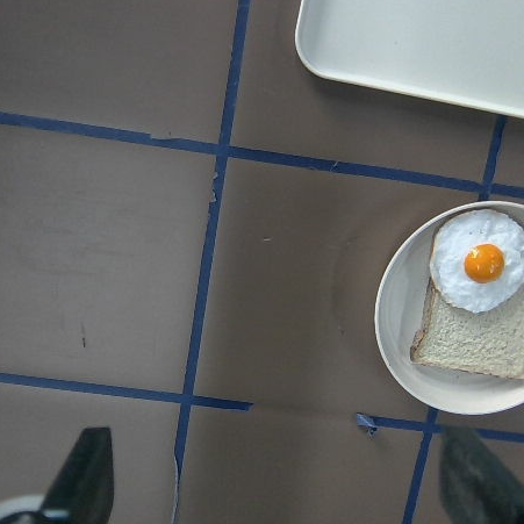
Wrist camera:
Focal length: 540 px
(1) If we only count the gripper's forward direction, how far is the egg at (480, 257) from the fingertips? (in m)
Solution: 0.307
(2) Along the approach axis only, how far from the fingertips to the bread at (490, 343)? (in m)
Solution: 0.329
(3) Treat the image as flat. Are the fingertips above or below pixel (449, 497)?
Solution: Above
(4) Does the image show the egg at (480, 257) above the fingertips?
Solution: Yes
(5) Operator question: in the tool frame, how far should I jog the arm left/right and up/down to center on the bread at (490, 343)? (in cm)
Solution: 22.8 to the right / 6.7 down
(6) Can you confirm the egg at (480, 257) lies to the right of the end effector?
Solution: Yes
